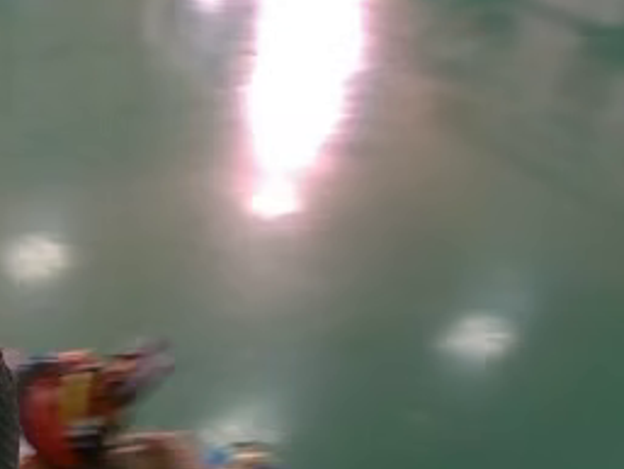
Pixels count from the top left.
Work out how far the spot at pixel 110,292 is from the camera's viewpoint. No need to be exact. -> 2.3 m
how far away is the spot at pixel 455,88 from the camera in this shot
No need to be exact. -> 4.1 m
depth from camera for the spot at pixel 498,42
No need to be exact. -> 4.7 m
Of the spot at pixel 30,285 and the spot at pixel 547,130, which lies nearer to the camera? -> The spot at pixel 30,285
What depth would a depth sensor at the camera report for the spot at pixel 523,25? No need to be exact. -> 5.1 m
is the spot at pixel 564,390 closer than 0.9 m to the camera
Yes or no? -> No
